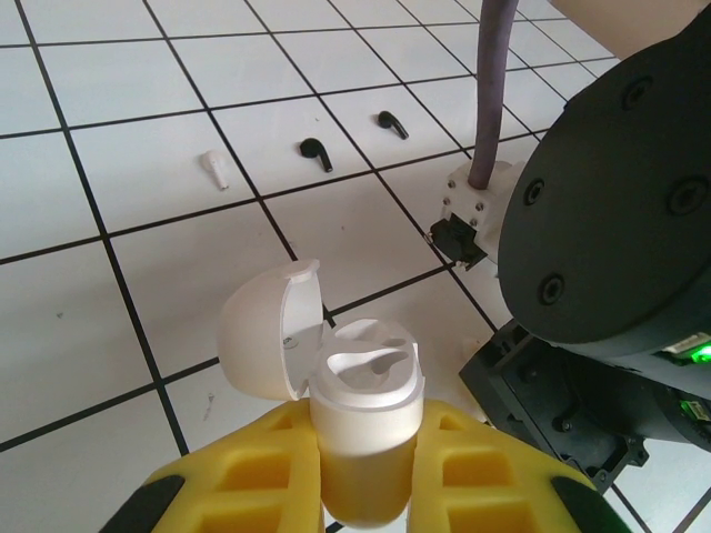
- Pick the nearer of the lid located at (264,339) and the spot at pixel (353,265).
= lid located at (264,339)
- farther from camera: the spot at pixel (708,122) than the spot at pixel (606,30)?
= No.
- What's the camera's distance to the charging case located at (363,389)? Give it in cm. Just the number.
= 7.5
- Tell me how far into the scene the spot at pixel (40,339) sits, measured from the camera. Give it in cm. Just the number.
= 21.9
